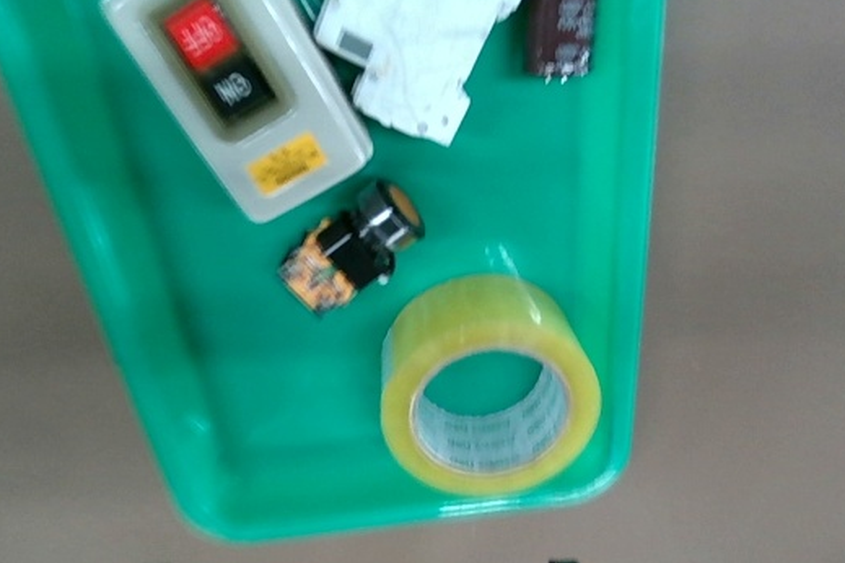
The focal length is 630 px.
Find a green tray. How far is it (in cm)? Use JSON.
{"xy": [256, 394], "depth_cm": 36.7}
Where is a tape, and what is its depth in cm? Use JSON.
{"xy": [505, 451], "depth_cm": 35.1}
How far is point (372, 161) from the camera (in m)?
0.30
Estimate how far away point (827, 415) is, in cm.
38.9
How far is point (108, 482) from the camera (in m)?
0.40
